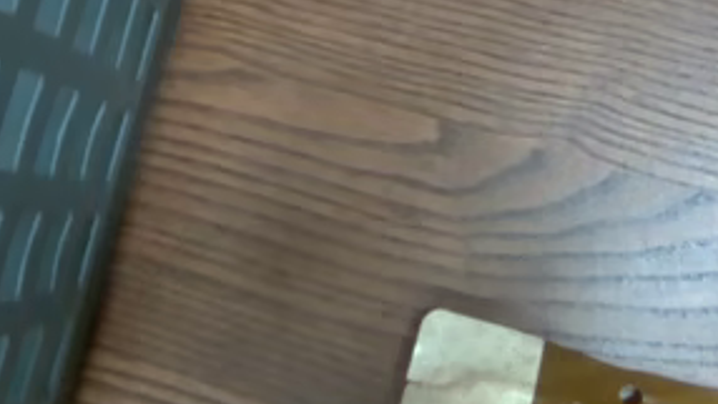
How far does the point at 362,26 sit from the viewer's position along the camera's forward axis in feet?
1.035

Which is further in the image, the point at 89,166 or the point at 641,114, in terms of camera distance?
the point at 641,114

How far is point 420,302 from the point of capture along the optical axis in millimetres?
306

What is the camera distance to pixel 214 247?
32.0 centimetres

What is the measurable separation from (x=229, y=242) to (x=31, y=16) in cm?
13.8

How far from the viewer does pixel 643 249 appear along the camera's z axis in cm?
29.4

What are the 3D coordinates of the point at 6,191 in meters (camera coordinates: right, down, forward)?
(-0.091, -0.003, 0.212)

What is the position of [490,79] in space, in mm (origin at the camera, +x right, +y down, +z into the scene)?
(50, -46, 306)

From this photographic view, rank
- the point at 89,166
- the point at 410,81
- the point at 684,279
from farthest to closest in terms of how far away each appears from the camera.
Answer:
the point at 410,81, the point at 684,279, the point at 89,166

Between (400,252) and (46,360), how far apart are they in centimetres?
12.8

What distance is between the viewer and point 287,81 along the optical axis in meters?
0.319

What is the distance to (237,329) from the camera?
31.7cm

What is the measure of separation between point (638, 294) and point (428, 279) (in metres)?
0.077

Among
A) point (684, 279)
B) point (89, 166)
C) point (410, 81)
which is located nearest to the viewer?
point (89, 166)

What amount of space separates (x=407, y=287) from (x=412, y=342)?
0.068 feet

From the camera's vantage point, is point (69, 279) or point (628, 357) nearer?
point (69, 279)

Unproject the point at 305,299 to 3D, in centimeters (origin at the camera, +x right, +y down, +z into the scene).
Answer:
(-2.0, 3.7, 31.3)

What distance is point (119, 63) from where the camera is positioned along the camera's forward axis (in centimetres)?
26.0

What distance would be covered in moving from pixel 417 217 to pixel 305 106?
6.1 centimetres

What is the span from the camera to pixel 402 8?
31.3 cm

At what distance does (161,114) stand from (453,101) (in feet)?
0.379

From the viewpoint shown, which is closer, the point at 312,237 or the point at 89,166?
the point at 89,166

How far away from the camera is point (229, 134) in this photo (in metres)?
0.322
